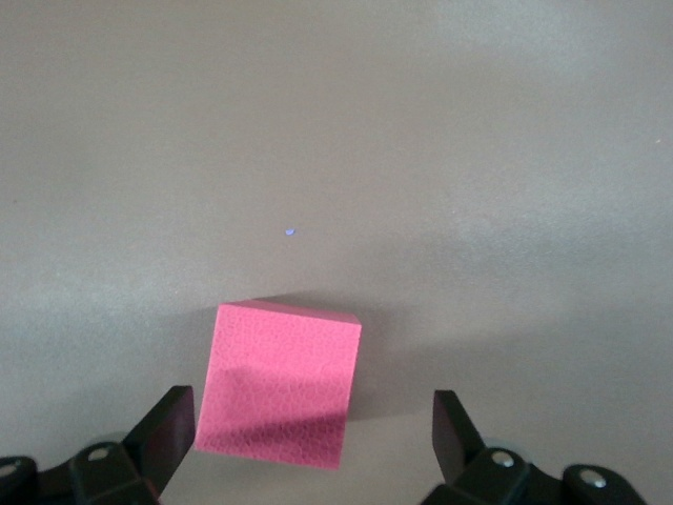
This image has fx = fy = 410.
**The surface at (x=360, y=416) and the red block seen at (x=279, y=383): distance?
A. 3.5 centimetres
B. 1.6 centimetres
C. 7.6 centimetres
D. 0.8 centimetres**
C

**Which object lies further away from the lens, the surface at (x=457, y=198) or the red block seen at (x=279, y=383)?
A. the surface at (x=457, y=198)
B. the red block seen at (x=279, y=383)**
A

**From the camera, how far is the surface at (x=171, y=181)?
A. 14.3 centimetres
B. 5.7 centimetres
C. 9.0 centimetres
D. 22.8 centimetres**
D

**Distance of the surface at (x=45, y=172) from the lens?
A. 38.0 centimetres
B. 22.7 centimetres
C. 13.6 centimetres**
B

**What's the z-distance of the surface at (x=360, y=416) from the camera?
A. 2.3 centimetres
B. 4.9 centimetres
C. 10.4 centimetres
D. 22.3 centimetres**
D

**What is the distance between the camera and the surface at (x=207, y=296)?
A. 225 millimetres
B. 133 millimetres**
A

